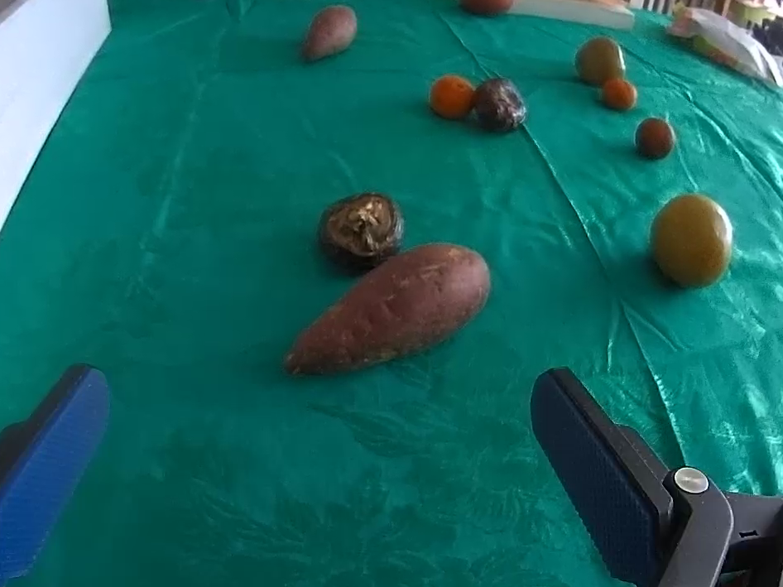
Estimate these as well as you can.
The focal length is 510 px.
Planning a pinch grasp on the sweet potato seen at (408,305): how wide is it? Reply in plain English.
That'd be about 34 mm.
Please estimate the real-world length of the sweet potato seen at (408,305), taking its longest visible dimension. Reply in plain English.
Somewhere around 83 mm.
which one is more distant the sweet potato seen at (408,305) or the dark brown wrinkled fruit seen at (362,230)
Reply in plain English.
The dark brown wrinkled fruit is deeper.
